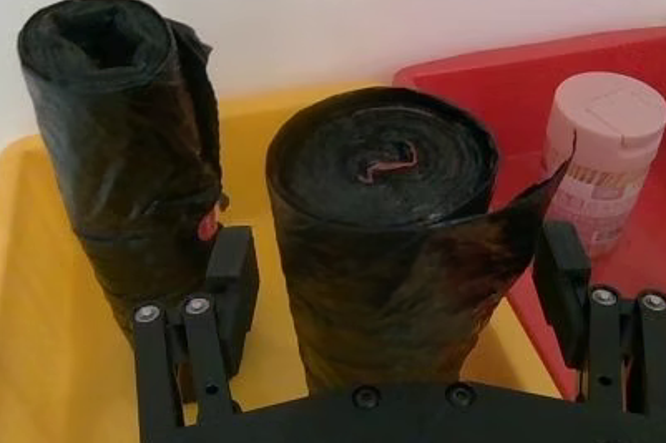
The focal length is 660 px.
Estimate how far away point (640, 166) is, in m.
0.304
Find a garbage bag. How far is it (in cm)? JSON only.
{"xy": [399, 262], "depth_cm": 12.7}
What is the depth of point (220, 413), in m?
0.129
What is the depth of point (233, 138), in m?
0.319
